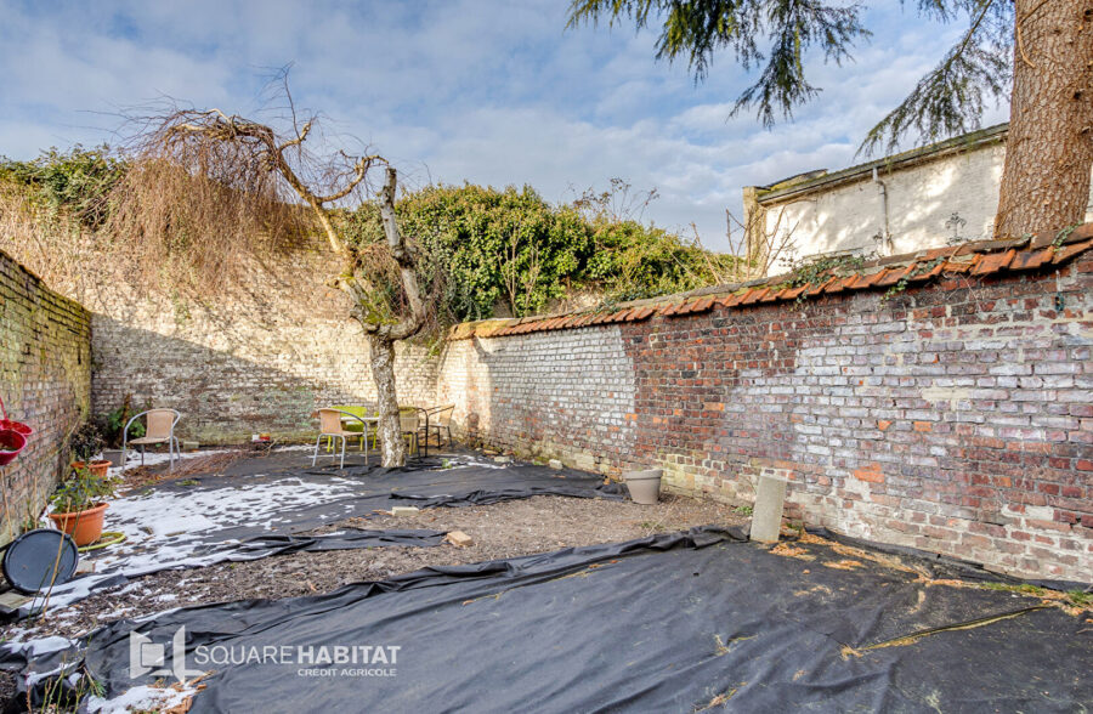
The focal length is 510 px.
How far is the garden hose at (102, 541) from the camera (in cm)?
394.5
